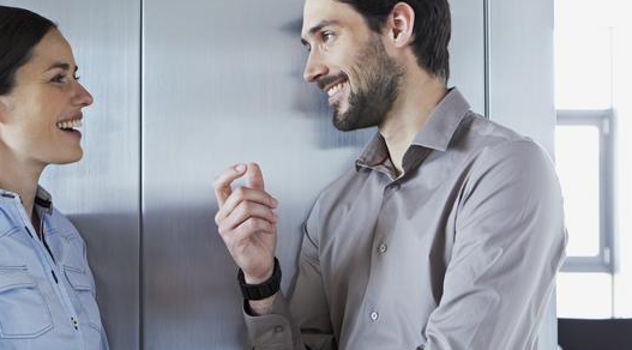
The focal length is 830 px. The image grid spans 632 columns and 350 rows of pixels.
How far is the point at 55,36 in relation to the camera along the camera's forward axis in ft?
5.28

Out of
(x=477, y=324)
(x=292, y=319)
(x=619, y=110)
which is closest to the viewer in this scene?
(x=477, y=324)

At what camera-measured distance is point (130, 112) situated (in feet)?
6.19

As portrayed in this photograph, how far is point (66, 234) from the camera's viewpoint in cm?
176

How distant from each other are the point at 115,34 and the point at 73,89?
31cm

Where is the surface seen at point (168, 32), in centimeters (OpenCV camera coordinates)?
(-34, -33, 190)

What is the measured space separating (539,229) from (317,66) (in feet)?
1.87

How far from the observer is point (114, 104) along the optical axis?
6.18ft

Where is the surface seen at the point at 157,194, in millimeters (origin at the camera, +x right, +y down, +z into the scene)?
(-364, 45, 1894)

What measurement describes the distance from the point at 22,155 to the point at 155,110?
40 centimetres

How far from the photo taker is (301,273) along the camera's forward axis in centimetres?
183

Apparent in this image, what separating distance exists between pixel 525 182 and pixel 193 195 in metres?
0.79

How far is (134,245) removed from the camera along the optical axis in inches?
74.3

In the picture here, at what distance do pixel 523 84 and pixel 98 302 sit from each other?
1.11 metres

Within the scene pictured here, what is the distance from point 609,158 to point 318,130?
4806 millimetres

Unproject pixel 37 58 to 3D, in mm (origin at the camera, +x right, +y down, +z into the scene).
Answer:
(-528, -222, 1564)

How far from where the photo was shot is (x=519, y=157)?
1.48 m

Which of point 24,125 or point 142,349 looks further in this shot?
point 142,349

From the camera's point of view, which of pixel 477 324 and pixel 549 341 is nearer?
pixel 477 324

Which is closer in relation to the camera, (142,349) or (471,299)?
(471,299)

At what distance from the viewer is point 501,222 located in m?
1.42

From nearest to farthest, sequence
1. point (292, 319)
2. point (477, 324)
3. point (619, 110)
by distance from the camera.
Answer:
point (477, 324), point (292, 319), point (619, 110)

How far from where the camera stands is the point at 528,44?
6.49 feet
